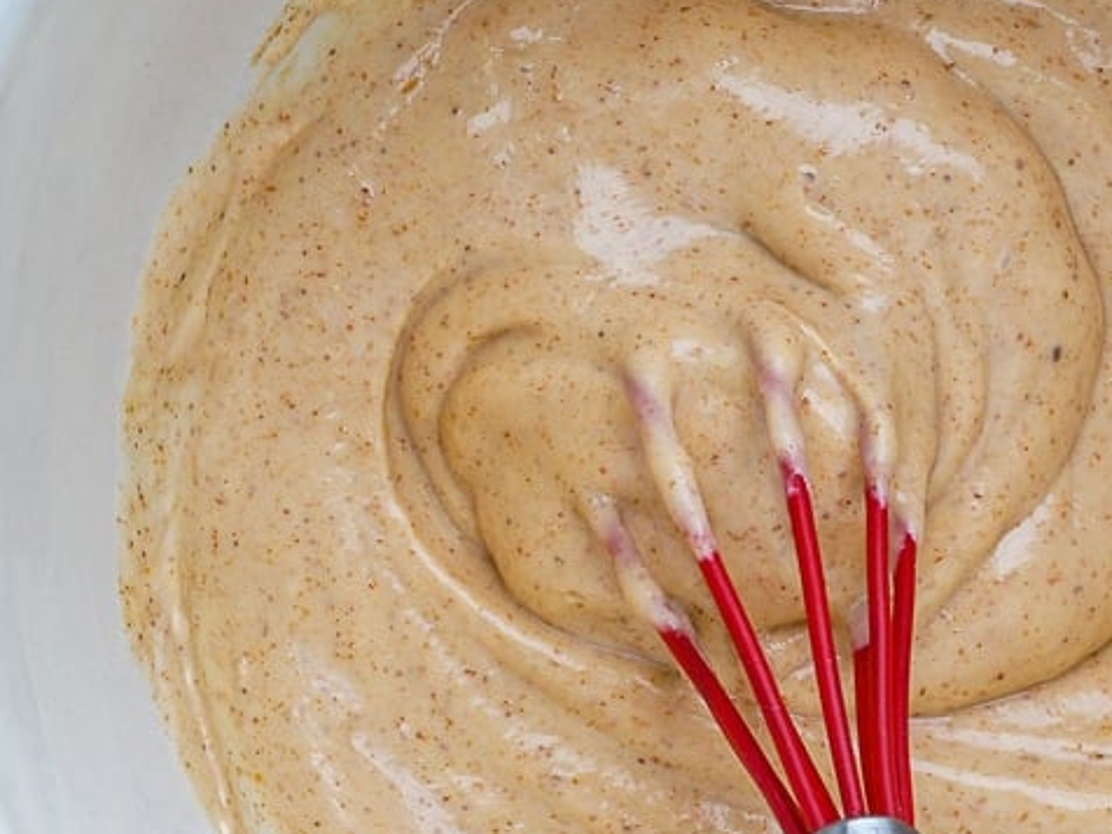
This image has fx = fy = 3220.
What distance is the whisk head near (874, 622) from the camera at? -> Roughly 54.5 centimeters from the viewpoint.
